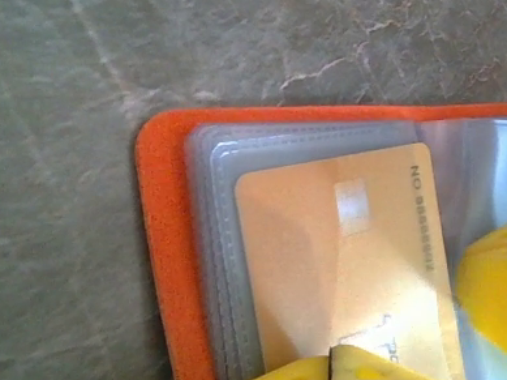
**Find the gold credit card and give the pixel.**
x=330, y=264

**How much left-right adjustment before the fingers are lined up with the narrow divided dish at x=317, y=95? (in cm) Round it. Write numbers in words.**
can't see any narrow divided dish

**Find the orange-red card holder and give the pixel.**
x=162, y=250

